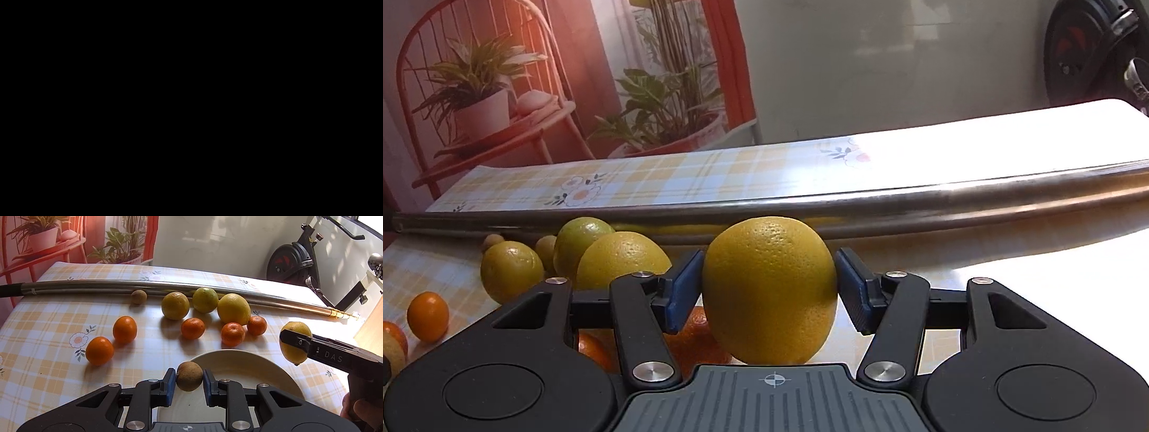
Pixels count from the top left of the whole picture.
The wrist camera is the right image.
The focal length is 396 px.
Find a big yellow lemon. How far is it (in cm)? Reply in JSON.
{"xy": [770, 292], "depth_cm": 11.3}
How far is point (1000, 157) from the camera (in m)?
0.276
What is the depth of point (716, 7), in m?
0.991
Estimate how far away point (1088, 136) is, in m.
0.270
